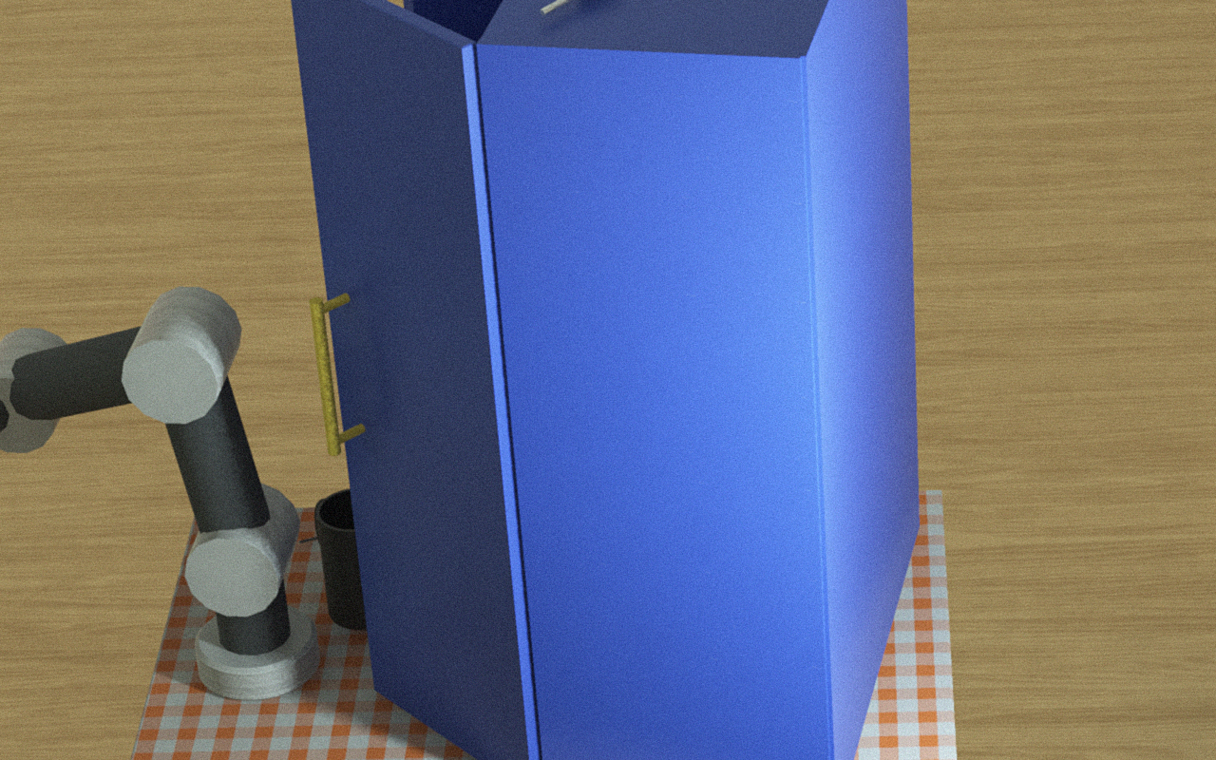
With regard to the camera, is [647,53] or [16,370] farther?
[16,370]

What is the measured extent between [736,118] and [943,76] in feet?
11.75

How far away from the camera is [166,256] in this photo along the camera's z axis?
580.8 centimetres

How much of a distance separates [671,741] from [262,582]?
39.2 cm

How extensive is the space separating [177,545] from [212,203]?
1007mm

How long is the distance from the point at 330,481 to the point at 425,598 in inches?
86.74

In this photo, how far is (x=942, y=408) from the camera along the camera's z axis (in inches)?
207.33

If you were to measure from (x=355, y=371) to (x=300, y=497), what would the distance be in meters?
2.23

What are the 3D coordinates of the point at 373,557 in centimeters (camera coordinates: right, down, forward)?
(-19.7, 14.9, 305.9)

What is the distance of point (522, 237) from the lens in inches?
107.54

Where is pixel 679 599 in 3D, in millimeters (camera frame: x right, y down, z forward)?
(57, 174, 2875)

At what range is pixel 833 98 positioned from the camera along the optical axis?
8.943ft

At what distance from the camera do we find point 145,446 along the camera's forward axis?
17.449ft

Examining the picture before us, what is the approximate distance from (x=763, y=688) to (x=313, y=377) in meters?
2.63

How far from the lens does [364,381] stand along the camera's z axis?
116.31 inches

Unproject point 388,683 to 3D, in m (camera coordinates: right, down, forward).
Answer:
(-0.189, 0.261, 3.128)

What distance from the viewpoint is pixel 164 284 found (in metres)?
5.73

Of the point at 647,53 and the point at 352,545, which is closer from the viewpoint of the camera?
the point at 647,53

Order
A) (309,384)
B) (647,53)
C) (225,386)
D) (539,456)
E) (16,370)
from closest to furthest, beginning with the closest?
(647,53) < (539,456) < (225,386) < (16,370) < (309,384)

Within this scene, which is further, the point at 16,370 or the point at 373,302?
the point at 16,370

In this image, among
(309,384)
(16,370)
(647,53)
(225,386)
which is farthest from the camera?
(309,384)

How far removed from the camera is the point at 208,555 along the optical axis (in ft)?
10.12

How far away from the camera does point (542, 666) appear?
2942 mm
